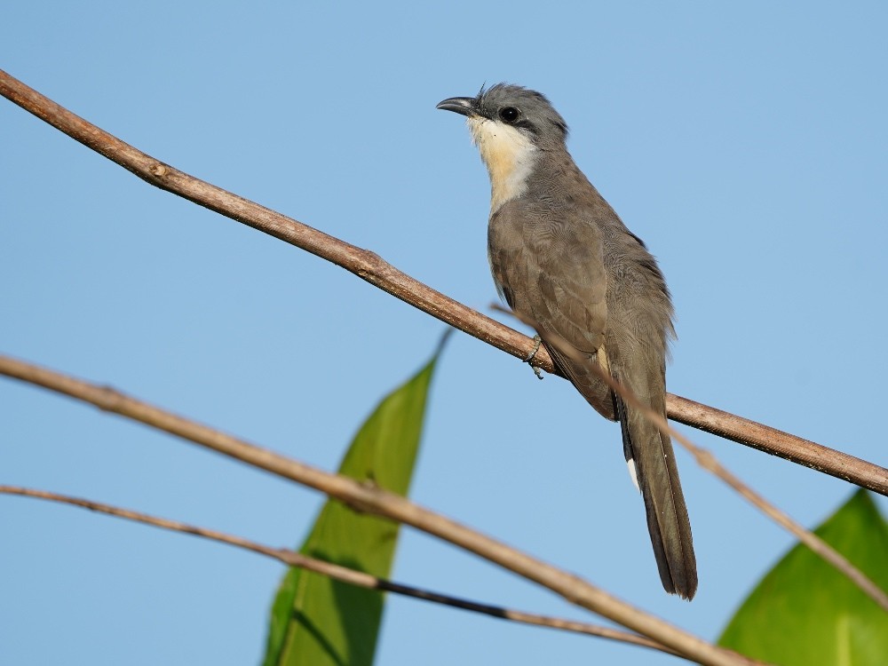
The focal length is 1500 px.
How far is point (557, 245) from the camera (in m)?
0.785
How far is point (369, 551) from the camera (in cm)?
41.1
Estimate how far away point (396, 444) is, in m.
0.407
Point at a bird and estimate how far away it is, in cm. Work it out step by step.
Position in the image: (582, 293)
Endpoints: (497, 83), (696, 588)
Span in pixels = √((696 - 497)² + (588 - 83)²) = 543 px
Actual span ≈ 28.0 cm
Distance from the camera = focal length × actual span / span in pixels = 1500 × 28.0 / 543 = 77.3 cm
